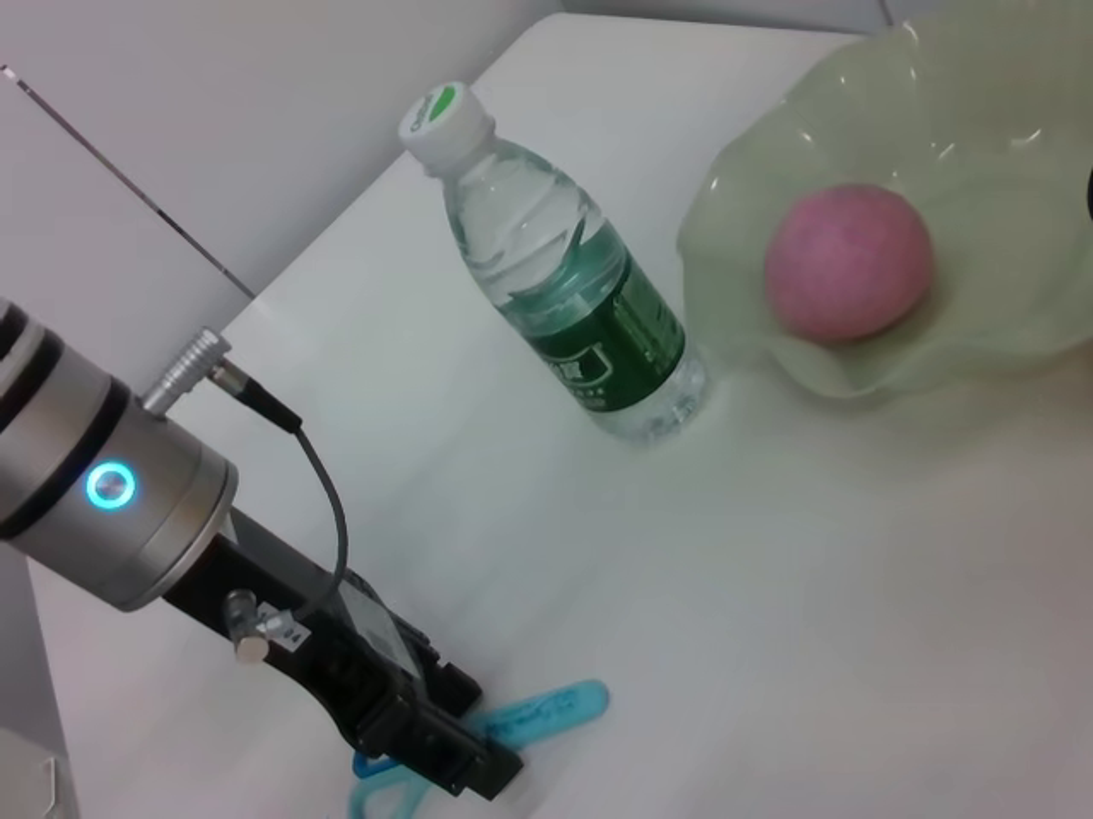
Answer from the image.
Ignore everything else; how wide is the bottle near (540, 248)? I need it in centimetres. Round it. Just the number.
5

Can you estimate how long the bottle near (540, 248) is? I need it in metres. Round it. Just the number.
0.18

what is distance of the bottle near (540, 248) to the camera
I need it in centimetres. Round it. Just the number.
40

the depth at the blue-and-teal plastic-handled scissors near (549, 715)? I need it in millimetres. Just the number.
395

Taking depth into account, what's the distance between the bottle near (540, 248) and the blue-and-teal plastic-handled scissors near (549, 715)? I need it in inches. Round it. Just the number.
7

